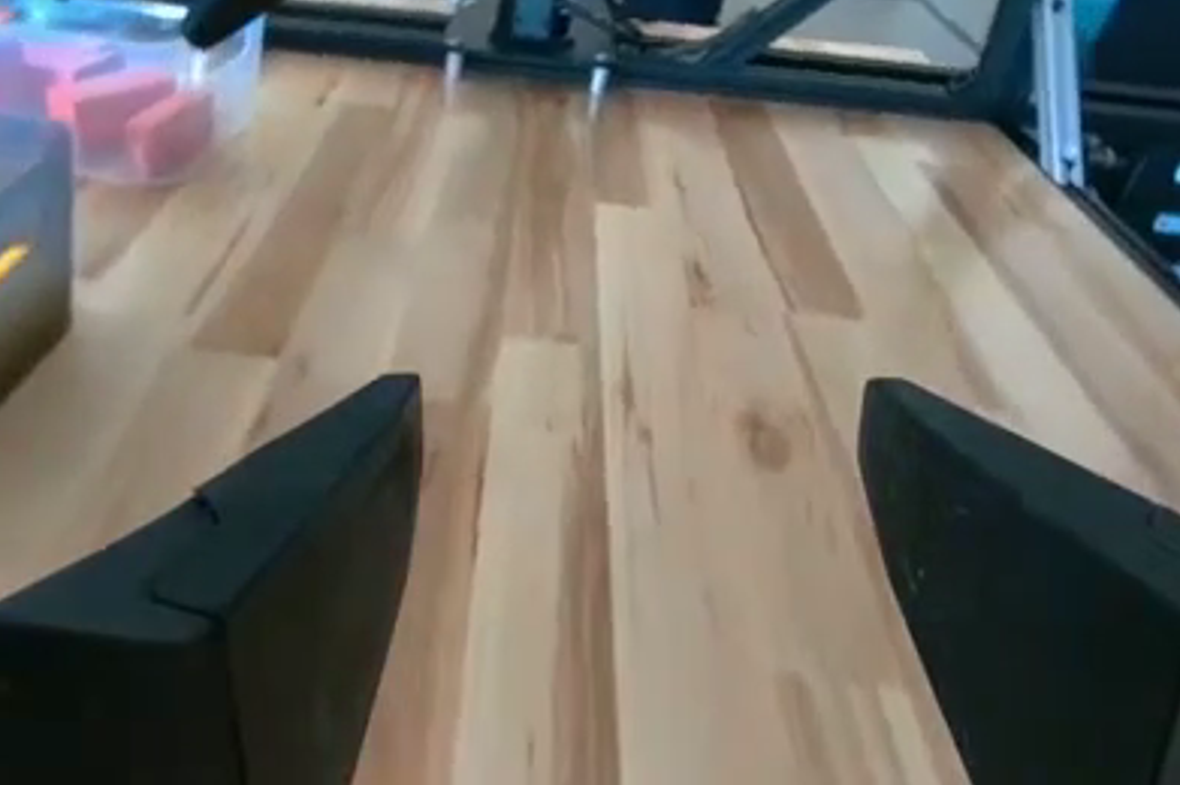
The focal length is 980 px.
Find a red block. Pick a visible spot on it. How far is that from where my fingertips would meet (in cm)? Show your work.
Where the fingertips would meet: at (661, 427), depth ~ 11.0 cm
Red block: at (173, 128), depth ~ 51.4 cm
Ahead = object depth - fingertip depth = 51.4 - 11.0 = 40.4 cm
Right of the fingertips ~ -22.0 cm
Down from the fingertips ~ -8.6 cm
Distance = sqrt(ahead**2 + right**2 + down**2) = sqrt(40.4**2 + (-22.0)**2 + (-8.6)**2) = 46.8 cm
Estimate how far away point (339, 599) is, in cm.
7.5
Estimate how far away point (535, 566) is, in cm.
31.1
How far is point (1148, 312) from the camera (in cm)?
50.3
